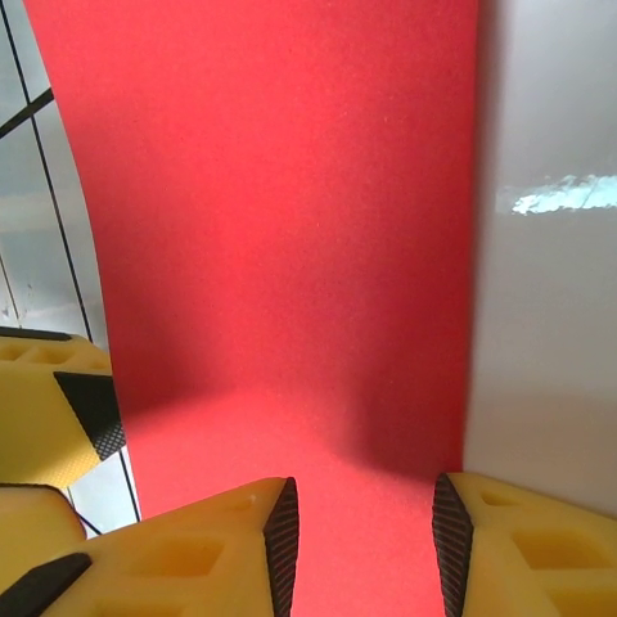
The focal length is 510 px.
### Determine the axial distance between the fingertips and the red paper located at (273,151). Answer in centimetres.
3.4

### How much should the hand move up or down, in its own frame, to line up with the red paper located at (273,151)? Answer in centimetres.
5.7 up

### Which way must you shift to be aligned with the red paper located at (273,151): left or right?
left

